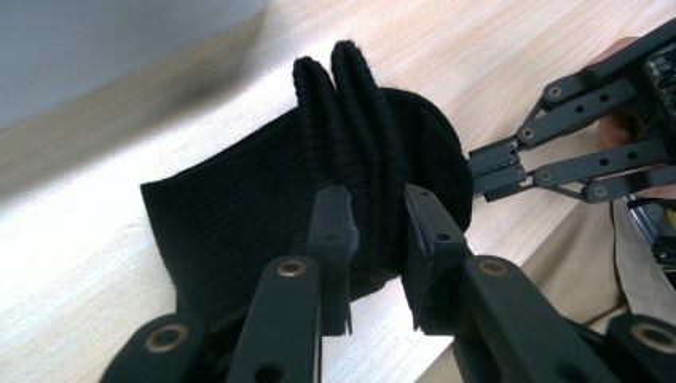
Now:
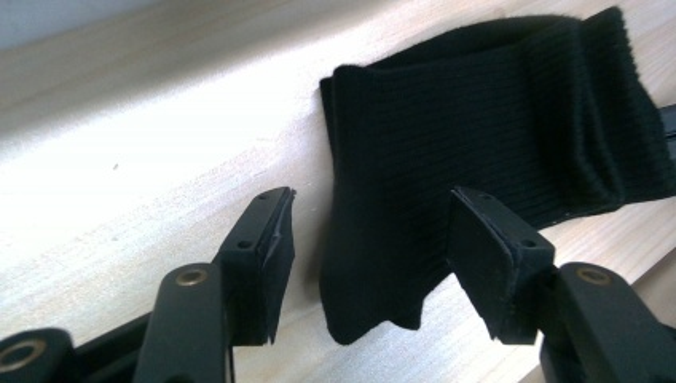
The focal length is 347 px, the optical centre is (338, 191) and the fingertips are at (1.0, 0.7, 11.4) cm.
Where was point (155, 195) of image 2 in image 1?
[32, 292]
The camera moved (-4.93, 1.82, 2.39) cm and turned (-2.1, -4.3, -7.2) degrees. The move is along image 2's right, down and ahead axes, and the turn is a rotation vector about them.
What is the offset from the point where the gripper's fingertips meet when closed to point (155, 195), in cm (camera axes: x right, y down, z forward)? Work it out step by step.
Same point in image 1: (32, 292)
Lens distortion: small
With the camera's turn undone = (32, 292) rotated by (2.1, 4.3, 7.2) degrees = (69, 238)
Parallax in x = 69 − 155 = -86 px
Pixels from centre = 69 − 338 = -269 px
Depth = (focal length × move right − pixels from centre × move ahead) / parallax = (347 × (-4.93) − (-269) × 2.39) / (-86) = (-1710.71 − (-642.91)) / (-86) = -1067.8 / (-86) = 12.4 cm
Right of the camera = (x − centre x) × depth / focal length = (155 − 338) × 12.4 / 347 = -6.5 cm
Down from the camera = (y − centre y) × depth / focal length = (195 − 191) × 12.4 / 347 = 0.1 cm
From the fingertips = (right, down, depth) − fingertips = (-6.5, 0.1, 12.4) − (1.0, 0.7, 11.4) = (-7.5, -0.6, 1.0) cm
Between the fingers? no
